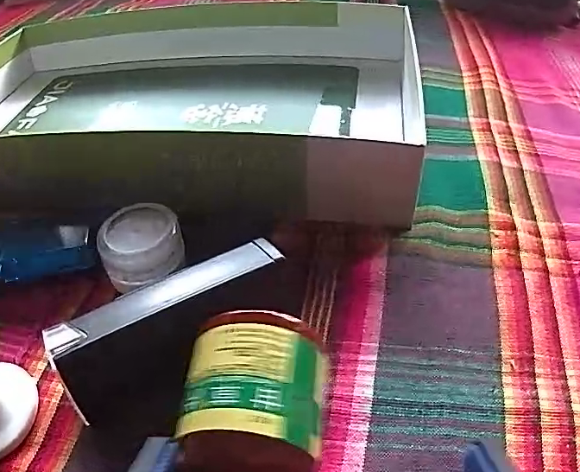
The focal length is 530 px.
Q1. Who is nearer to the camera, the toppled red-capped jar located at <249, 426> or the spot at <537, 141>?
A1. the toppled red-capped jar located at <249, 426>

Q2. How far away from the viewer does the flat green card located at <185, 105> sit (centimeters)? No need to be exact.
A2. 26 cm

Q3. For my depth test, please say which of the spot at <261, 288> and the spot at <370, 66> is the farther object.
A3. the spot at <370, 66>

